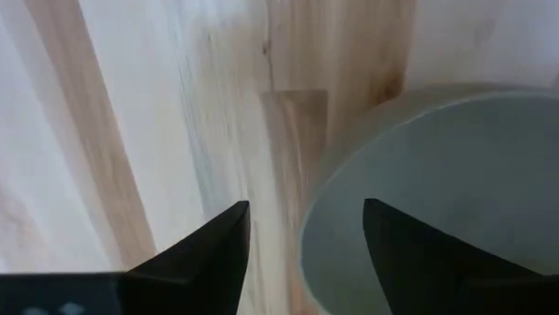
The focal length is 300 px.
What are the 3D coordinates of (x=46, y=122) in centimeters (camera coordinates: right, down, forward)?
(-14.7, -2.2, 18.9)

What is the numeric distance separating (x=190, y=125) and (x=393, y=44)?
0.419 ft

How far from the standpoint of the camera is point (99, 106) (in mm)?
184

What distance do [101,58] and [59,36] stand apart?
0.023 metres

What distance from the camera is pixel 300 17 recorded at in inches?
6.31

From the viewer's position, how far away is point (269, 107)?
7.26 inches

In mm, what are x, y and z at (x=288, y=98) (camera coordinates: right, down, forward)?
(6, -35, 182)

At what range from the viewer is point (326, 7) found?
0.518 ft

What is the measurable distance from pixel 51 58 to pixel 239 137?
4.52 inches

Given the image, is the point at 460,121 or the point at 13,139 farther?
the point at 13,139

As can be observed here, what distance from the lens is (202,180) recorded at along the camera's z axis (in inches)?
8.28

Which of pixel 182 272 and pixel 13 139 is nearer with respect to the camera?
pixel 182 272

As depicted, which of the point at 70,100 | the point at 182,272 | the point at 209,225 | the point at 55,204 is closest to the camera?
the point at 182,272

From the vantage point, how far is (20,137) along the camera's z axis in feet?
0.635

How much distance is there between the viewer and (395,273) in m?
0.082

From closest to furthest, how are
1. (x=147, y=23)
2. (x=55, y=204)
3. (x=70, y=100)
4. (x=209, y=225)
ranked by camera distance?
(x=209, y=225)
(x=147, y=23)
(x=70, y=100)
(x=55, y=204)

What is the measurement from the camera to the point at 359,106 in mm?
184

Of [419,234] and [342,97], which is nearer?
[419,234]

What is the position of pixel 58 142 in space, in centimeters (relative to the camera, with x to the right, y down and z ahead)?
(-14.5, -1.0, 19.6)

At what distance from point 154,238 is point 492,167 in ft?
0.797

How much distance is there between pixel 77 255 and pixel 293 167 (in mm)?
196

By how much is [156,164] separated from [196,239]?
0.145m

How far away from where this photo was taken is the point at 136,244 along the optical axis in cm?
24.0
